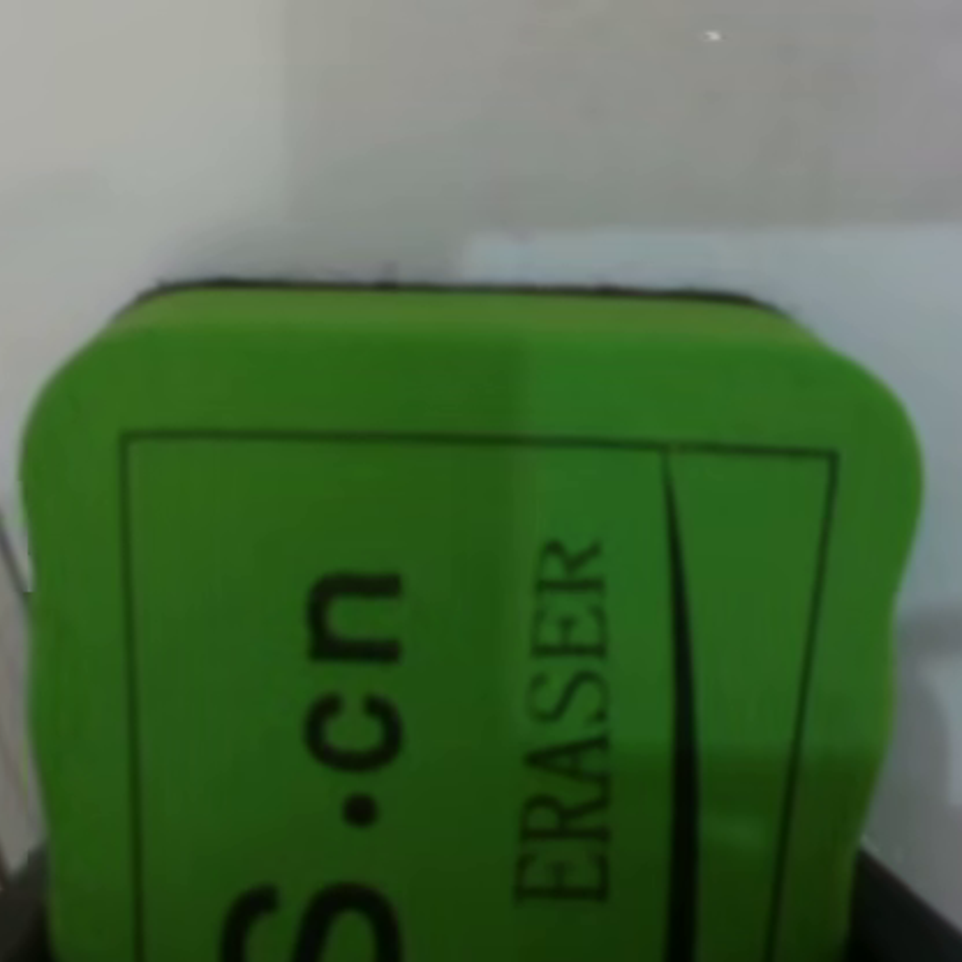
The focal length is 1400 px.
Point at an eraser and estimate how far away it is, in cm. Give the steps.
Location: (465, 697)
Endpoints: (33, 696), (891, 696)
Apparent size = 891 - 33 = 858 px
Actual size: about 5.3 cm
Depth = focal length * actual size / apparent size = 1400 * 5.3 / 858 = 8.6 cm
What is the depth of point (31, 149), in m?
0.094
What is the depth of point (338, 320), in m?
0.082
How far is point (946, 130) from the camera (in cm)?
9.4
